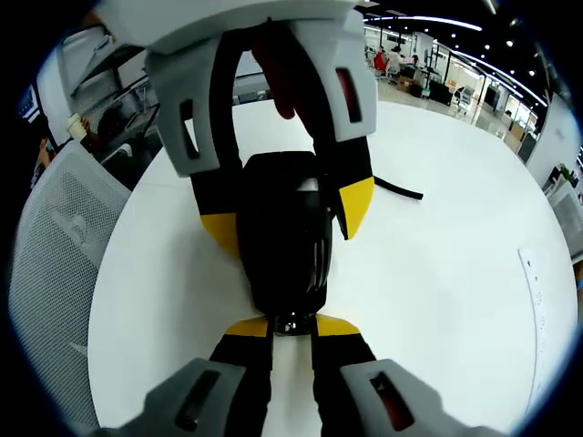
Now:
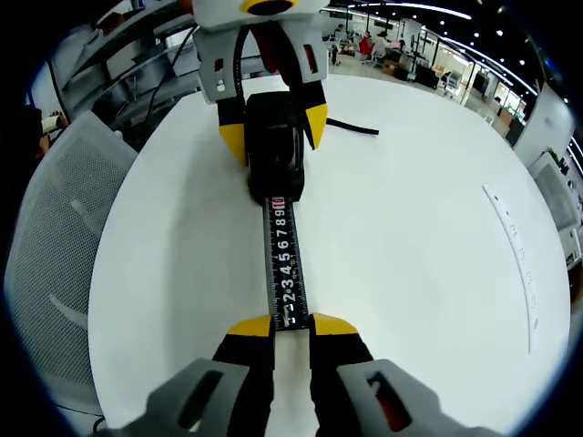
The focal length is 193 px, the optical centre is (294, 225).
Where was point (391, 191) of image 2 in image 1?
[431, 288]
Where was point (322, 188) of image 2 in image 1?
[349, 292]
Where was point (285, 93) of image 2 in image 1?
[306, 155]
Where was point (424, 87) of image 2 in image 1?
[440, 106]
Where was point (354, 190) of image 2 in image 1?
[390, 293]
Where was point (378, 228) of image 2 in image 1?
[410, 345]
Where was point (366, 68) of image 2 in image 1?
[381, 85]
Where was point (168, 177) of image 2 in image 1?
[156, 242]
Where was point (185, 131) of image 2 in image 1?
hidden
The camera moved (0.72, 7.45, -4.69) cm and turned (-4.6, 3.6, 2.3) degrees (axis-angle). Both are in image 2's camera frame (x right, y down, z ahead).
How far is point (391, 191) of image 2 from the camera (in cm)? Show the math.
Match in image 1: (431, 288)
Lens distortion: too large to triangulate
Depth ≈ 18.6 cm
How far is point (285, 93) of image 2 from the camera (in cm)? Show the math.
Match in image 1: (306, 155)
Lens distortion: too large to triangulate
Depth ≈ 14.3 cm
